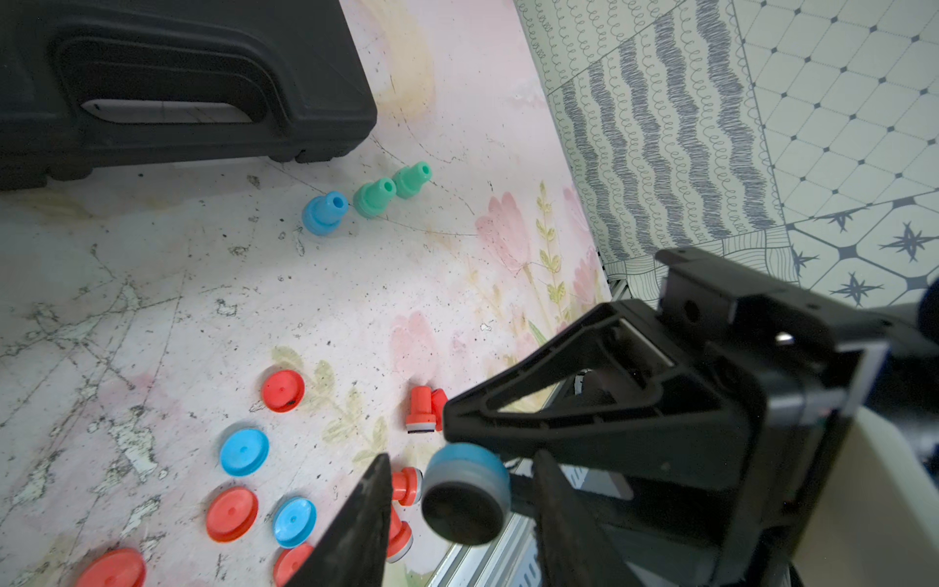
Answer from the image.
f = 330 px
Q: what's the side-to-side gap from the fingers to the black case at pixel (269, 57)
A: left by 11.7 cm
Q: Would a 10 cm advance of the TCP along its approach vector fall short of the black case at pixel (269, 57)?
A: yes
Q: up or down, tool frame, gripper line to the black case at pixel (269, 57), how far
A: up by 11.3 cm
